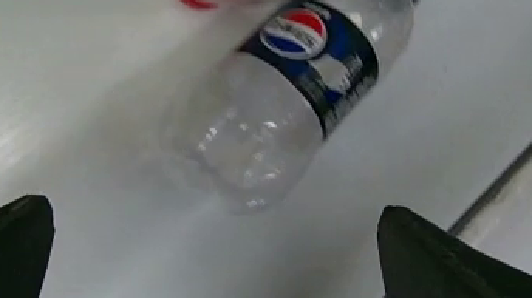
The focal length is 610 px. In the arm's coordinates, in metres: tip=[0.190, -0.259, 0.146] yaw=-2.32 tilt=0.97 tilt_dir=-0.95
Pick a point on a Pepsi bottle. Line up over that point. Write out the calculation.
Pepsi bottle: pixel (306, 87)
Going straight down, the gripper lands at: (140, 197)
Offset right in the picture ≈ 0.057 m
Offset up in the picture ≈ 0.045 m
Picture right, in the arm's axes = (cos(yaw), sin(yaw)) = (cos(-2.32), sin(-2.32)) = (-0.681, -0.732)
Picture up, in the arm's axes = (-sin(yaw), cos(yaw)) = (0.732, -0.681)
Move = offset right * picture right + offset up * picture up = 0.057 * (-0.681, -0.732) + 0.045 * (0.732, -0.681) = (-0.006, -0.072) m
Goal = tip + move = (0.190, -0.259) + (-0.006, -0.072) = (0.184, -0.331) m
Distance to move = sqrt((-0.006)^2 + (-0.072)^2) = 0.072 m
Lined up before moving (within 0.02 m)? 0.072 >= 0.02, so no
